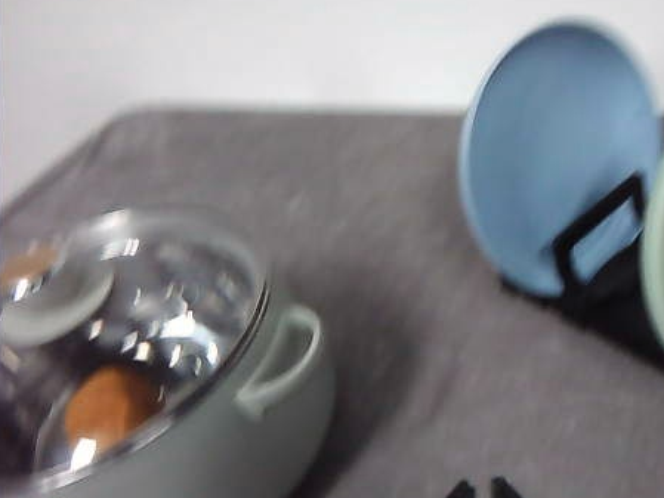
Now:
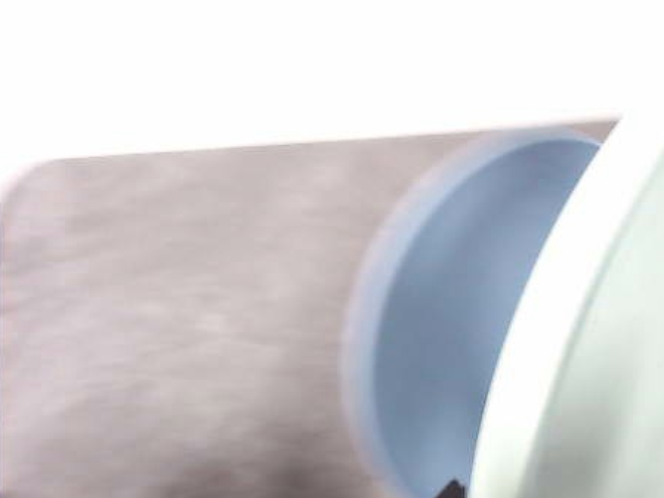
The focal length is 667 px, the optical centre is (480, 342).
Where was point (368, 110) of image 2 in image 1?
[440, 82]
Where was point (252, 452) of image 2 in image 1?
[321, 282]
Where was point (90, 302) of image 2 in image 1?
[184, 191]
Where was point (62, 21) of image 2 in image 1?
out of view
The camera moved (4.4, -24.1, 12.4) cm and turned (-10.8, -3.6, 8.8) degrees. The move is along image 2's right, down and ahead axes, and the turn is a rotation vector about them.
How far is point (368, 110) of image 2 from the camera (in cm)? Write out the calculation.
Match in image 1: (440, 82)
Lens distortion: small
With the camera's turn undone = (440, 82) rotated by (10.8, 3.6, -8.8) degrees = (427, -67)
Parallax in y = -67 − 110 = -177 px
Pixels from centre = -67 − 342 = -409 px
Depth = (focal length × move down − pixels from centre × move ahead) / parallax = (667 × (-24.1) − (-409) × 12.4) / (-177) = (-16074.7 − (-5071.6)) / (-177) = -11003.1 / (-177) = 62.2 cm
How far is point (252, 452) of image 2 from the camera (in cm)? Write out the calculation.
Match in image 1: (321, 282)
Lens distortion: small
With the camera's turn undone = (321, 282) rotated by (10.8, 3.6, -8.8) degrees = (343, 176)
Parallax in y = 176 − 452 = -276 px
Pixels from centre = 176 − 342 = -166 px
Depth = (focal length × move down − pixels from centre × move ahead) / parallax = (667 × (-24.1) − (-166) × 12.4) / (-276) = (-16074.7 − (-2058.4)) / (-276) = -14016.3 / (-276) = 50.8 cm
